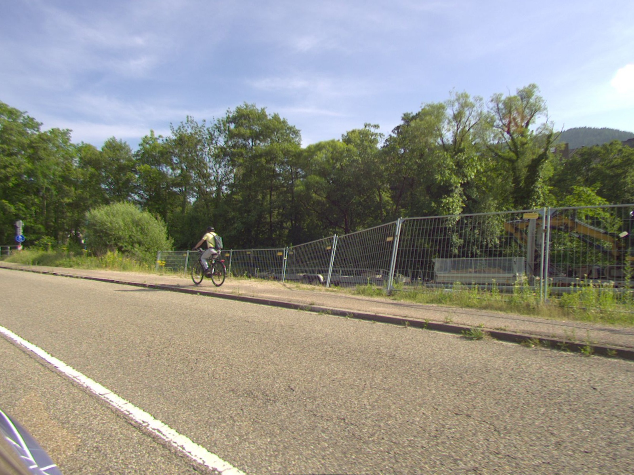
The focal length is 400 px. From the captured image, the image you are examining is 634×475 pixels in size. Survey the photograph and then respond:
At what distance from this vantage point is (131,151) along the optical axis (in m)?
42.1

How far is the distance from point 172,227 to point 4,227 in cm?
2323

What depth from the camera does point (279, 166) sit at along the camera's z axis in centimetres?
3627

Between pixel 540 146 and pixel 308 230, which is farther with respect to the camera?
pixel 308 230

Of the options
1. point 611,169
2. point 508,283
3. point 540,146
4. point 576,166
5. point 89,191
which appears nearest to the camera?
point 508,283

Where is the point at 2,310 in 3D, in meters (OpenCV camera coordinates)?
(-7.16, 1.62, 9.28)

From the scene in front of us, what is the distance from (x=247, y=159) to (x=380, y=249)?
12522 mm

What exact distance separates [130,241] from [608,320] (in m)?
24.3

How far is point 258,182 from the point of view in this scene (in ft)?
98.8

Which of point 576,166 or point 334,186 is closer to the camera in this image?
point 334,186

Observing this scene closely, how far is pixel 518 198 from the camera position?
2500cm

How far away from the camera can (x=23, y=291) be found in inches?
502

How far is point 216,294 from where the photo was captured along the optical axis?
10225mm

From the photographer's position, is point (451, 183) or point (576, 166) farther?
point (576, 166)

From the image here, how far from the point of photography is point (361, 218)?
106 ft

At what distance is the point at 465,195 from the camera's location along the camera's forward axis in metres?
23.1

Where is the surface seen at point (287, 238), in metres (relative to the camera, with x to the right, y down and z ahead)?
(-2.48, 0.08, 33.65)

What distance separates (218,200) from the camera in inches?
1272

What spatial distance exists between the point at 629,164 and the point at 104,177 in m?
61.0

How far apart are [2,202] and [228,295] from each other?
127ft

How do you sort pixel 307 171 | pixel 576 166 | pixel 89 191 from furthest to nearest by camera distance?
pixel 576 166 → pixel 89 191 → pixel 307 171

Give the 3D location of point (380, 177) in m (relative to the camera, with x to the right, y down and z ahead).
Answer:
(4.47, -4.03, 27.36)

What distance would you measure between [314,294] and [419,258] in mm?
18312
